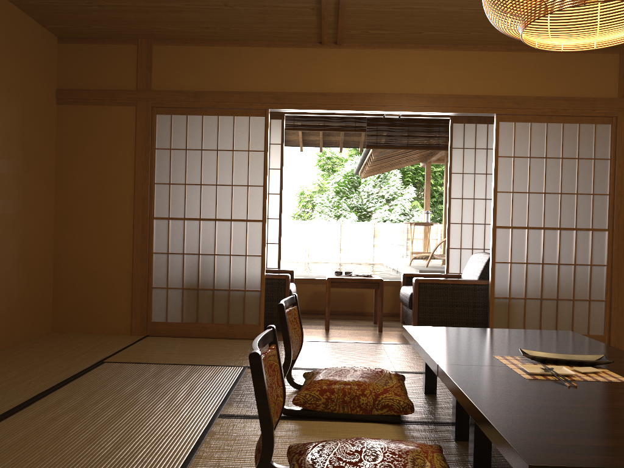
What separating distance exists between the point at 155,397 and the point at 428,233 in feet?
26.6

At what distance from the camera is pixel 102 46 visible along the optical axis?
4558 millimetres

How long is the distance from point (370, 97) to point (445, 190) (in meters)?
4.80

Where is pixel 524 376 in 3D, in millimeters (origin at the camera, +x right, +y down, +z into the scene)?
(808, 503, 2056)

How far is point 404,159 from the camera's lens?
9815 millimetres

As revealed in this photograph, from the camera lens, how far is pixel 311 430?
7.97 ft

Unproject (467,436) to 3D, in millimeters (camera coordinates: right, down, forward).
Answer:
(672, 829, 2342)

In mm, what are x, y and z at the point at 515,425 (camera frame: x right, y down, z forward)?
(567, 505, 1508)

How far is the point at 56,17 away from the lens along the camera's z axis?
4.14 metres

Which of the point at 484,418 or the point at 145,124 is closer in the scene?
the point at 484,418

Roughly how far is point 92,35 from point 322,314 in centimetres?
362

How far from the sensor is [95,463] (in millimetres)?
2022

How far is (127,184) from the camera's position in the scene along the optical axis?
4567 millimetres

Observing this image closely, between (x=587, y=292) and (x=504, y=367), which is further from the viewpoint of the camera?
(x=587, y=292)

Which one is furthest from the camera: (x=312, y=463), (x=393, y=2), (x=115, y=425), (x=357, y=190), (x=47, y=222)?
(x=357, y=190)

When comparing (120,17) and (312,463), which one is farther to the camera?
(120,17)

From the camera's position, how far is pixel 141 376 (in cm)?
327

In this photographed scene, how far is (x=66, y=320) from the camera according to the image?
4.59 metres

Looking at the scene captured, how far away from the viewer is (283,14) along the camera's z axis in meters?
3.97

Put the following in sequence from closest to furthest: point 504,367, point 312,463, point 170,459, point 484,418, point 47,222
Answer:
point 484,418, point 312,463, point 170,459, point 504,367, point 47,222

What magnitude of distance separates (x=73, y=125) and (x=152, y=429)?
3.14 metres

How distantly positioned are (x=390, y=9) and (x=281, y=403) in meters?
3.02

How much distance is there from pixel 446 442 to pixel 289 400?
34.7 inches
